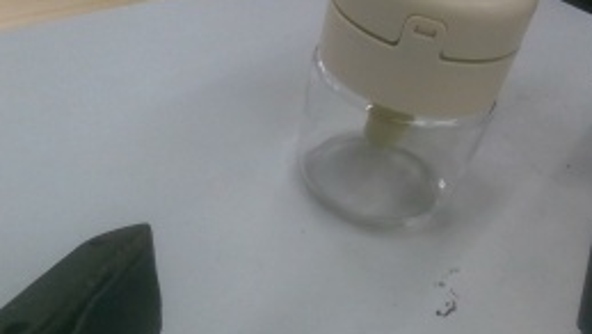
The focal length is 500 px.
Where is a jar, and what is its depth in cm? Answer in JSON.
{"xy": [412, 78], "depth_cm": 17.8}
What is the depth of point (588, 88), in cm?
38.6
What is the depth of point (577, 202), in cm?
28.3
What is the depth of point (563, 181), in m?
0.294
